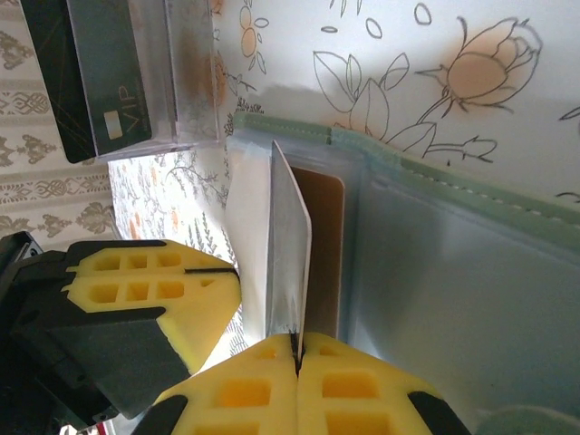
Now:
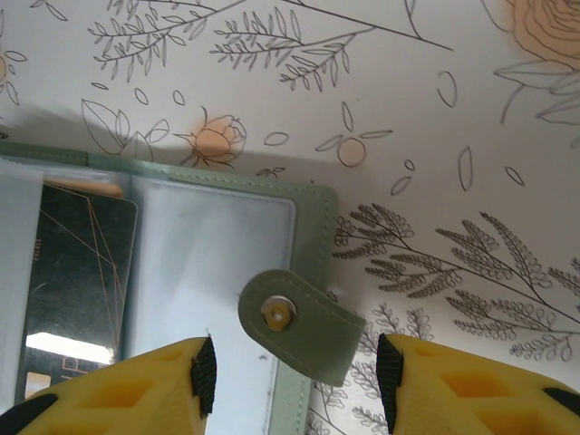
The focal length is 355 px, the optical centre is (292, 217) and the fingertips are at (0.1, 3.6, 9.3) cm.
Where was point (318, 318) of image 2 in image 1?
out of view
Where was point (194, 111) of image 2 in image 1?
[445, 29]
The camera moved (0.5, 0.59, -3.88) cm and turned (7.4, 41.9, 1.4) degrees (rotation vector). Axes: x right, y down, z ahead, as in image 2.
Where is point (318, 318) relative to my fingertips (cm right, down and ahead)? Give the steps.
Match in image 1: out of view, so can't triangulate
Estimated depth ≈ 10.4 cm
Right of the camera = (x − centre x) × depth / focal length = (318 − 292) × 10.4 / 355 = 0.8 cm
Down from the camera = (y − centre y) × depth / focal length = (318 − 217) × 10.4 / 355 = 3.0 cm
From the fingertips = (right, down, depth) − fingertips = (0.8, 3.0, 10.4) − (0.1, 3.6, 9.3) = (0.7, -0.6, 1.1) cm
Between the fingers? maybe
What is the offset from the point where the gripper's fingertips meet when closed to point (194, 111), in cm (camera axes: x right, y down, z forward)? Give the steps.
Match in image 1: (445, 29)
Lens distortion: small
Corrected for the turn = (445, 29) rotated by (-7.4, -41.9, -1.4) degrees = (168, 89)
Disparity in x = 168 − 194 = -26 px
Pixels from centre = 168 − 292 = -124 px
Depth = (focal length × move right − pixels from centre × move ahead) / disparity = (355 × 0.5 − (-124) × (-3.88)) / (-26) = (177.5 − 481.12) / (-26) = -303.62 / (-26) = 11.7 cm
Right of the camera = (x − centre x) × depth / focal length = (194 − 292) × 11.7 / 355 = -3.2 cm
Down from the camera = (y − centre y) × depth / focal length = (111 − 217) × 11.7 / 355 = -3.5 cm
From the fingertips = (right, down, depth) − fingertips = (-3.2, -3.5, 11.7) − (0.1, 3.6, 9.3) = (-3.3, -7.1, 2.4) cm
Between the fingers? no
